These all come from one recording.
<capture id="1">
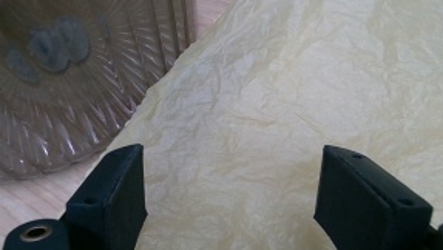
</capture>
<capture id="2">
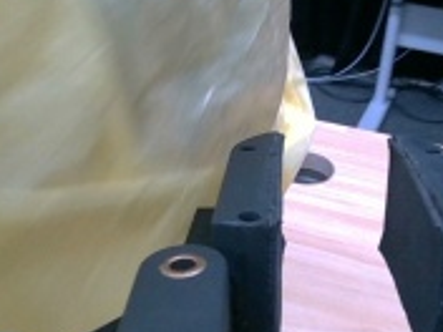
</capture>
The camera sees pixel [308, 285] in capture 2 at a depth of 35 cm.
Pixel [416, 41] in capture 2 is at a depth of 170 cm.
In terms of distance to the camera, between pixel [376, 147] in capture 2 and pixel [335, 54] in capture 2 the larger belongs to pixel [335, 54] in capture 2.
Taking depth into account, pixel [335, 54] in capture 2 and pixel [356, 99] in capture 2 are 25 cm apart.
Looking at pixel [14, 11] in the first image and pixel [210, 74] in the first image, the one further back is pixel [210, 74] in the first image.
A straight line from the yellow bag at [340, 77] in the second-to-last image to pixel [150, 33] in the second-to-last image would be 8 cm long.
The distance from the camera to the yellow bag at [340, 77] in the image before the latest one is 15 cm.
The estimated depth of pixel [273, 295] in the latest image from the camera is 8 cm.
